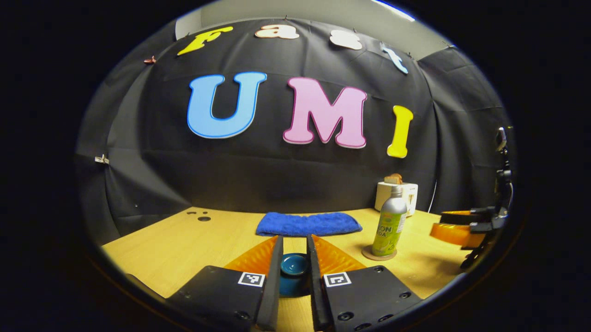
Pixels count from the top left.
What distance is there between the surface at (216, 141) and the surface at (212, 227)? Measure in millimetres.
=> roughly 357 mm
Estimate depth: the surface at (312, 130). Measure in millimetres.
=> 545 mm from the camera.
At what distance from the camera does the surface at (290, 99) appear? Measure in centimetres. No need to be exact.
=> Depth: 52 cm.
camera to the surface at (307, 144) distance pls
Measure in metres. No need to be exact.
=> Looks like 0.55 m.
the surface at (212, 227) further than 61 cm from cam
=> No.
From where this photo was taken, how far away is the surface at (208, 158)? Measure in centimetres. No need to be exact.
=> Somewhere near 51 cm.
